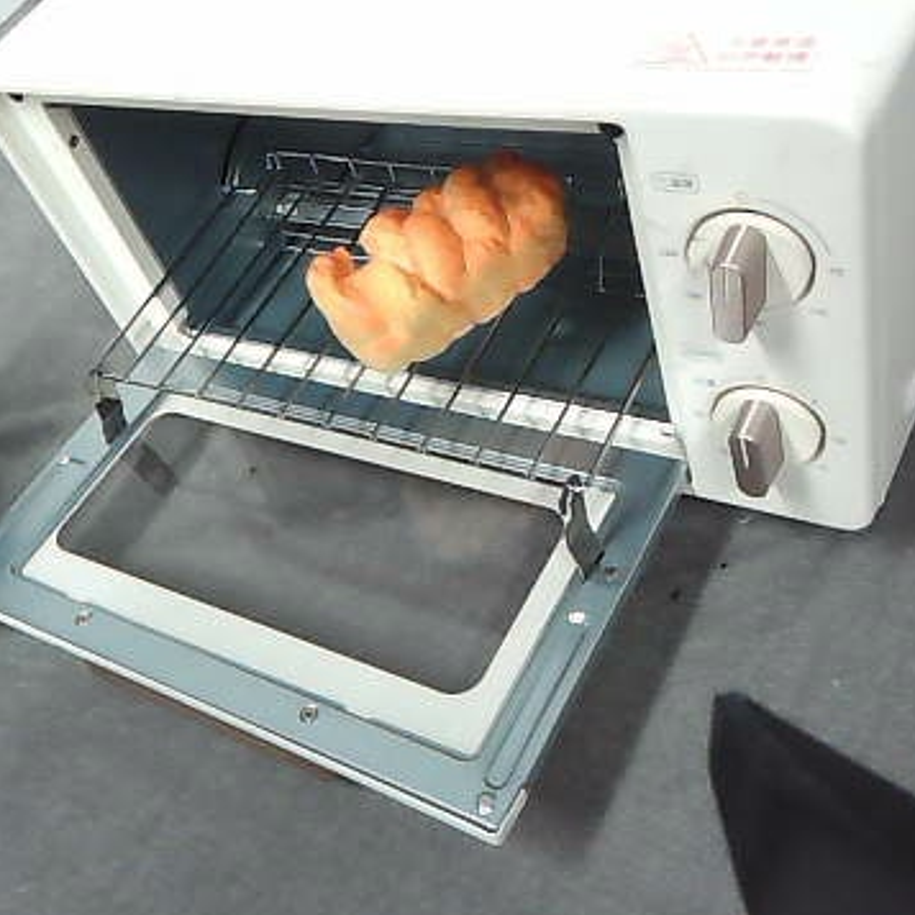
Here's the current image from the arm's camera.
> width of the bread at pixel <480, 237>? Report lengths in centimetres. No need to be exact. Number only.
5
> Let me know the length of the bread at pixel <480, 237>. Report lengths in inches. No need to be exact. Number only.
4
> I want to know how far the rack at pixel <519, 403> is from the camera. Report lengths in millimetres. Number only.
475
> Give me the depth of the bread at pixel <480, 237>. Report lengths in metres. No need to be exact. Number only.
0.44
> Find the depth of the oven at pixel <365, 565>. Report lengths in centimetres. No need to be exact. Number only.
51
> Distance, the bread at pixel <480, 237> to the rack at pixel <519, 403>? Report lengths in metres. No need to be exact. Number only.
0.07
